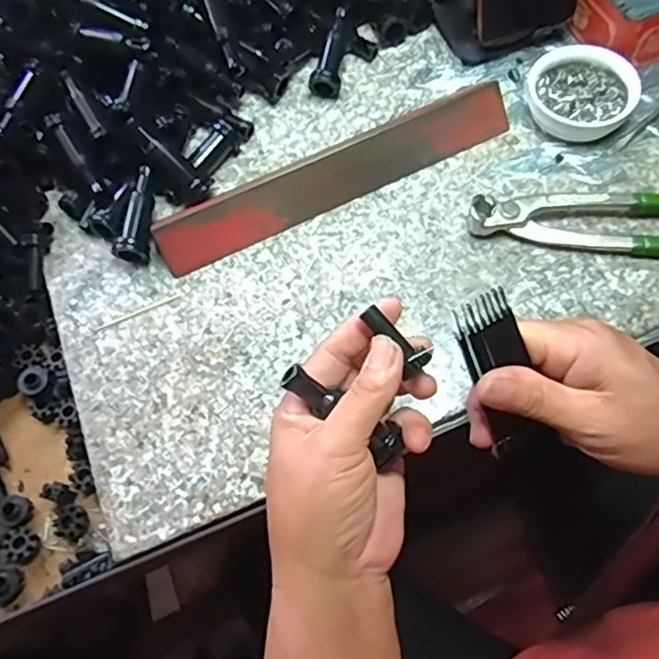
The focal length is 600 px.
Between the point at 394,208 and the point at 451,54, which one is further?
the point at 451,54

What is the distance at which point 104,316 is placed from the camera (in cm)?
40.5

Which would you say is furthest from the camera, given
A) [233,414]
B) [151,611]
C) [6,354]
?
[151,611]

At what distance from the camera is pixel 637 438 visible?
0.273 meters

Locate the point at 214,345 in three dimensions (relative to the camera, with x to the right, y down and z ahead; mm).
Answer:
(-74, 10, 388)

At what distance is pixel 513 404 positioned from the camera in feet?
0.945

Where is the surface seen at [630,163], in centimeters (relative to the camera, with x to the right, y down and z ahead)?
(21.1, -11.6, 42.4)

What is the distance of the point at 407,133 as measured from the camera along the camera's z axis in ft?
1.408

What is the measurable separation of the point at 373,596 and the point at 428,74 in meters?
0.383

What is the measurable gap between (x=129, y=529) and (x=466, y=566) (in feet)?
2.169

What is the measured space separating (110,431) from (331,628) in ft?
0.611

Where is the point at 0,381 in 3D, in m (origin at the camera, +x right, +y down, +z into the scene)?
(-0.221, 0.035, 0.407)

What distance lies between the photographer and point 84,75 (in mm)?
438

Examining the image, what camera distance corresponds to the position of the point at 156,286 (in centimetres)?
41.1

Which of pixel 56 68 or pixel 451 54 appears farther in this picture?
pixel 451 54

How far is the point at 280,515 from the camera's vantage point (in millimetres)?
260

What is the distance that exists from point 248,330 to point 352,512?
0.166 meters

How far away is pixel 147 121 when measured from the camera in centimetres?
41.2

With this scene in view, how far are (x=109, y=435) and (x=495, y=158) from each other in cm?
32.1

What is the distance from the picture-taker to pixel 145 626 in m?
0.944

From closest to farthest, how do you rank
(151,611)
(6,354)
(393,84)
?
(6,354) → (393,84) → (151,611)

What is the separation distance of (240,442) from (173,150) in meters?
0.205

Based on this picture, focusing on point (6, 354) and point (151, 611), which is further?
point (151, 611)
